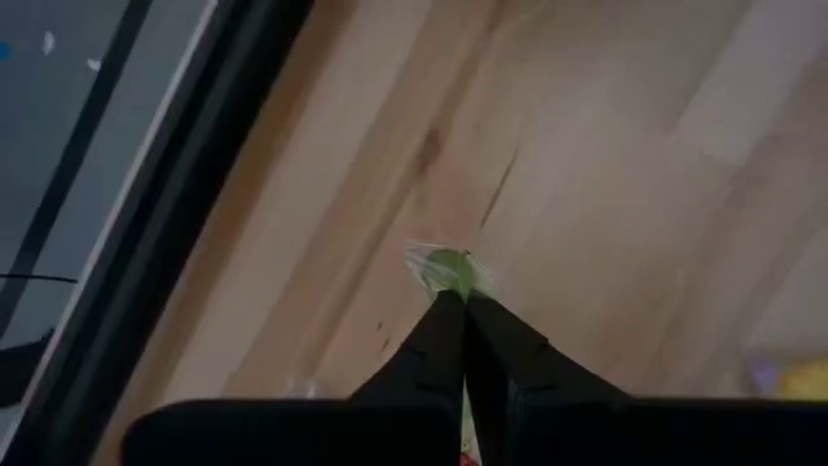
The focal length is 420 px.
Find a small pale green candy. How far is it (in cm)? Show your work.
Location: (445, 269)
Endpoints: (406, 263), (481, 278)
Apparent size = sqrt((481 - 406)^2 + (278 - 263)^2) = 76 px
Actual size ≈ 2.7 cm
Depth = focal length * actual size / apparent size = 420 * 2.7 / 76 = 14.9 cm
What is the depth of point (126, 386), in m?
0.17
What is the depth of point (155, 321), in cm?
16.7
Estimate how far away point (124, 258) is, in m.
0.15
